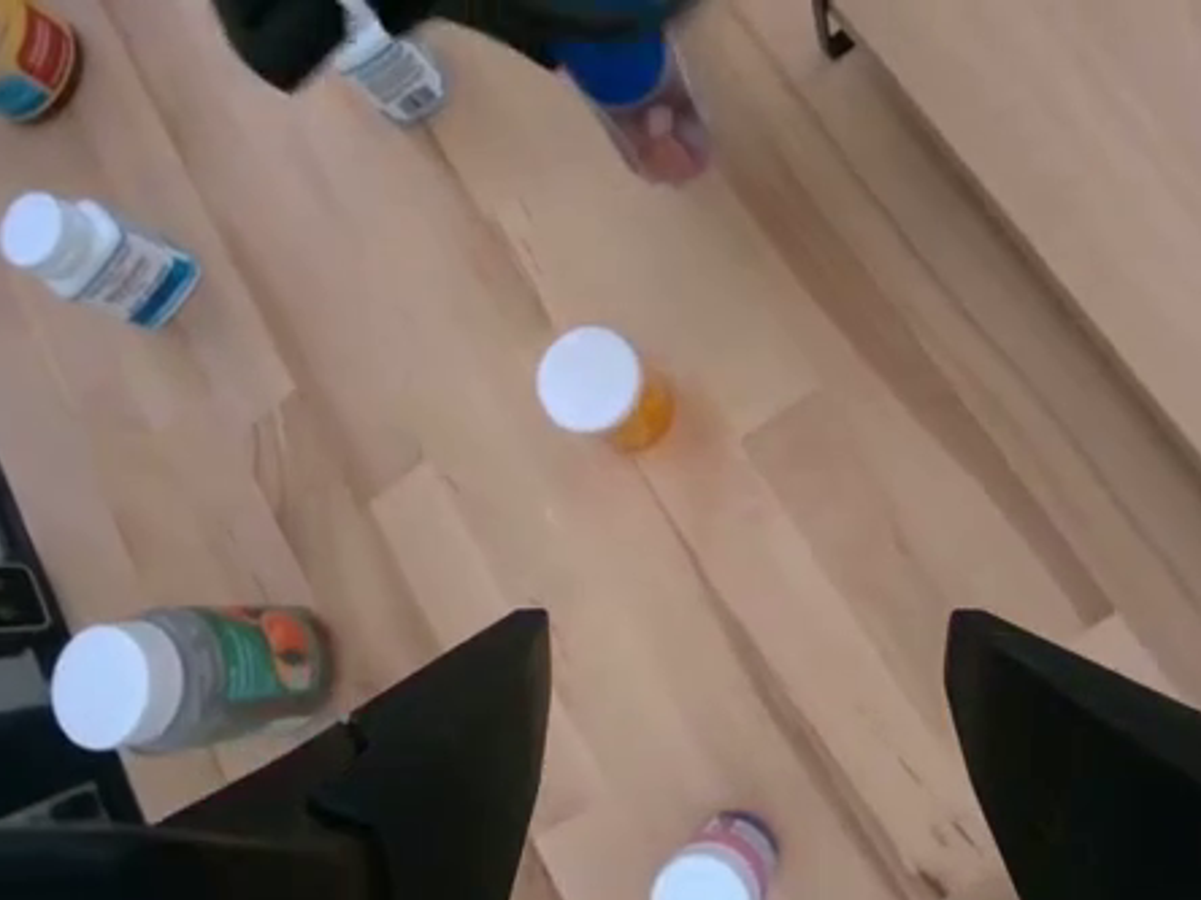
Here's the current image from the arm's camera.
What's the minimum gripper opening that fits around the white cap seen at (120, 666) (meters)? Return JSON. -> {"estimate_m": 0.054}
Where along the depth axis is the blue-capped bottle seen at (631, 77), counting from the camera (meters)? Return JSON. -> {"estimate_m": 0.308}
